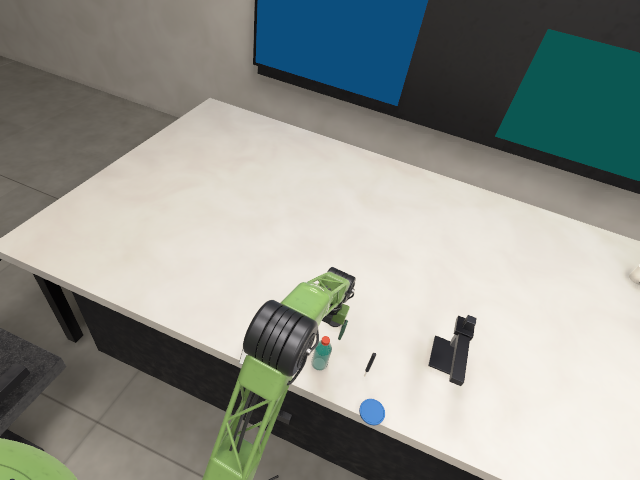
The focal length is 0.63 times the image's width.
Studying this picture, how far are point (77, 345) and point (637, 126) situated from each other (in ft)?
12.299

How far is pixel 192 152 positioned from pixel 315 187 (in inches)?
31.83

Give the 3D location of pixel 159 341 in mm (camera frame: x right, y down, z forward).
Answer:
(-751, 475, 1912)

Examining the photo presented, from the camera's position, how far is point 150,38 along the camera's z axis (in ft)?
12.415

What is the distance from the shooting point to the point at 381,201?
2.478 metres

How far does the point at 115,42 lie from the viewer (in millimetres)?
3957

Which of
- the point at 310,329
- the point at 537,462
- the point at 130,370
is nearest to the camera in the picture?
the point at 310,329

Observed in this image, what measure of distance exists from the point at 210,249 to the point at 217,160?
76.3cm

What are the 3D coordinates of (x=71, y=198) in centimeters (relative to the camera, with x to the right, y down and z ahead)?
(-129.1, -21.6, 212.2)

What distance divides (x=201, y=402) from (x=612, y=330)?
2.139 meters

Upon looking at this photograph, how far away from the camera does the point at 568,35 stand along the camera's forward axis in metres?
2.515

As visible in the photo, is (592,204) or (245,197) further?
(592,204)

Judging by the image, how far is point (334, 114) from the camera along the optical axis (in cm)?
357.4

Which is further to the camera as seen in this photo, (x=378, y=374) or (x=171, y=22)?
(x=171, y=22)

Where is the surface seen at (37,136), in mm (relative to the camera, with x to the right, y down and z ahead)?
(-2553, -935, 3693)

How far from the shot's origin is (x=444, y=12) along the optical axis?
268.1 cm

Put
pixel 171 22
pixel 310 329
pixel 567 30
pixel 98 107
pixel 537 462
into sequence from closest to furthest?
pixel 310 329 < pixel 537 462 < pixel 567 30 < pixel 171 22 < pixel 98 107

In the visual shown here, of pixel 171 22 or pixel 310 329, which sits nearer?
pixel 310 329

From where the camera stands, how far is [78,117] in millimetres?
3999

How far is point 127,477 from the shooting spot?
193.2 cm

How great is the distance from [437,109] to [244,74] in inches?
68.33

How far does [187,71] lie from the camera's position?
3859mm

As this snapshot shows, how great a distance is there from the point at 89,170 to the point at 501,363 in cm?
341.0
